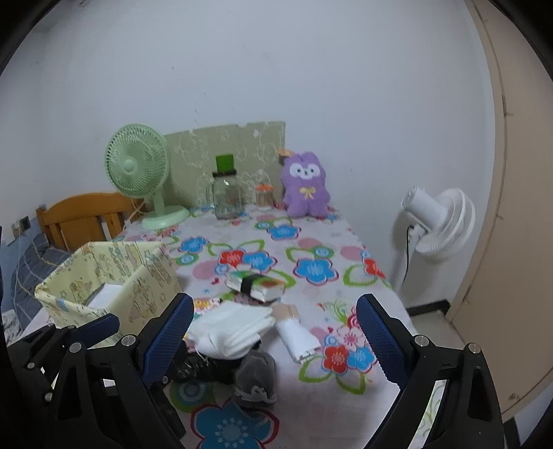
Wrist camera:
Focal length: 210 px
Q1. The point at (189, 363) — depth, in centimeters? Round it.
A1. 17

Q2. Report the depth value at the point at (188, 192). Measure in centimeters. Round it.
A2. 73

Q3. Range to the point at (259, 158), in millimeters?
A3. 680

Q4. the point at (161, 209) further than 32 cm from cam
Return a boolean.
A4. true

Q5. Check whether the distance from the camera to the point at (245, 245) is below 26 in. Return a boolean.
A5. true

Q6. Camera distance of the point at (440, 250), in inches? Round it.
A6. 20

